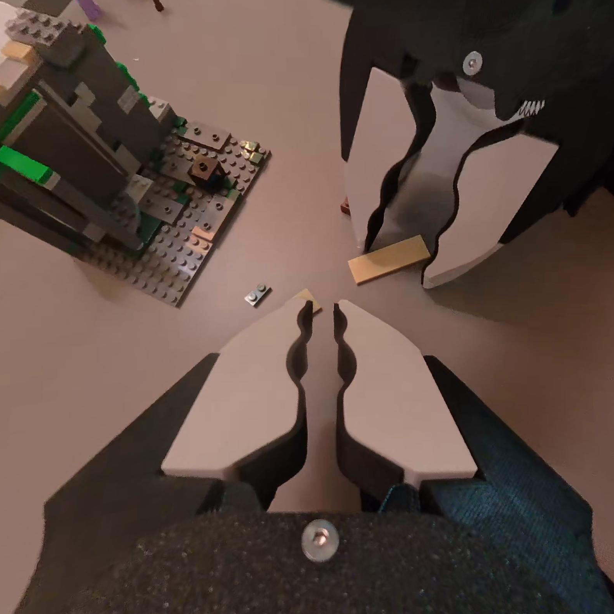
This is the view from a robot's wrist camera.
Prompt: Range to pixel [170, 106]?
Response: The camera is 0.24 m from pixel [170, 106].

Prompt: Camera distance of pixel [145, 226]?
Response: Approximately 0.22 m.

Prompt: Is the camera closer to pixel [130, 369] than to pixel [271, 76]?
Response: Yep

